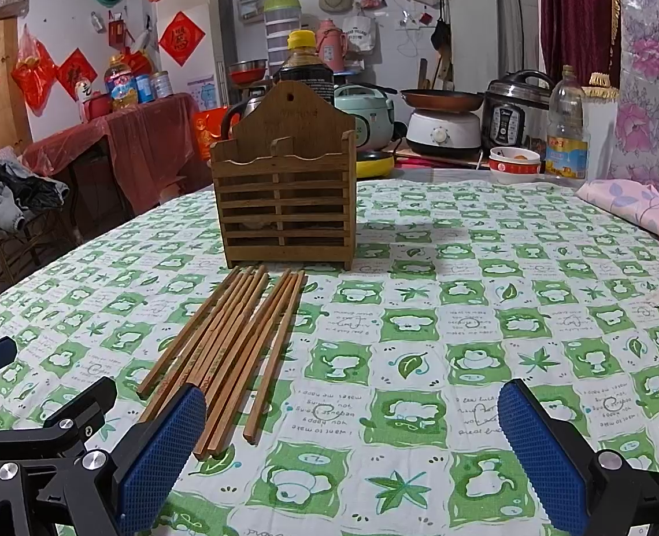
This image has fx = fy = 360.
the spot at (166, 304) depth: 324 millimetres
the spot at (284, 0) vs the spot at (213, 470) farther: The spot at (284, 0)
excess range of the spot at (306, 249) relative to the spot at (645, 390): 207 millimetres
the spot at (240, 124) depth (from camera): 383 millimetres
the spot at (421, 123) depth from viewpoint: 936 millimetres
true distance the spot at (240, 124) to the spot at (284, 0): 2143 millimetres
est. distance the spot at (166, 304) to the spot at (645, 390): 415 millimetres
